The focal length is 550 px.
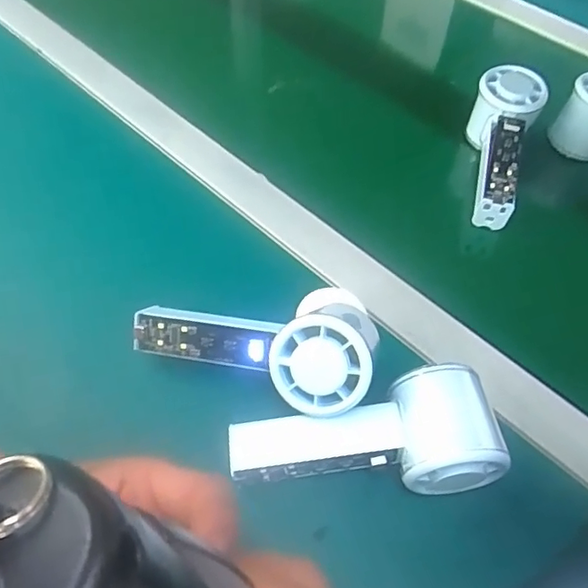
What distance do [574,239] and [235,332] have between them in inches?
15.62

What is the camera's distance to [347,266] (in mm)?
431

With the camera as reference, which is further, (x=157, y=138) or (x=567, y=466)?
(x=157, y=138)

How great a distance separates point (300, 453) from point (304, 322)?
7.4 cm

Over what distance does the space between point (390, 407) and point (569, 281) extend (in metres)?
0.357

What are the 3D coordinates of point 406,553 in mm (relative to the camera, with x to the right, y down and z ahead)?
(64, 147, 311)

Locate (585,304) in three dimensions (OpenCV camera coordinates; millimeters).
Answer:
(305, 11, 575)

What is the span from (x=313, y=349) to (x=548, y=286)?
1.263 feet

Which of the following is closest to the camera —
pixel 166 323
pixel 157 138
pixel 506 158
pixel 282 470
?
pixel 282 470

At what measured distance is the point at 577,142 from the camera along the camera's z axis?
19.61 inches

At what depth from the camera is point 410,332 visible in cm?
39.1

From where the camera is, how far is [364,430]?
310 mm

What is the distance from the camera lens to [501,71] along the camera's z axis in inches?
18.75

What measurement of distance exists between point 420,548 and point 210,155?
1.170 feet

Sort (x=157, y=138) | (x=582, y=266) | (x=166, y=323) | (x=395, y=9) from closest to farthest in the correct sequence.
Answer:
(x=166, y=323), (x=157, y=138), (x=582, y=266), (x=395, y=9)

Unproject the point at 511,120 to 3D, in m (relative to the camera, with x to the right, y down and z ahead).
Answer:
(0.182, -0.145, 0.461)

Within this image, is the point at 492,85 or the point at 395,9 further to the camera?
the point at 395,9

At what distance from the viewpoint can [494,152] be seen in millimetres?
451

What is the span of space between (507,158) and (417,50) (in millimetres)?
465

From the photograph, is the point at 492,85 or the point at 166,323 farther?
the point at 492,85

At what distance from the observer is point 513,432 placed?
0.347m

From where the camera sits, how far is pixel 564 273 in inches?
22.67

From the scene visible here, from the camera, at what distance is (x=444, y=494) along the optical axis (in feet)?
1.057
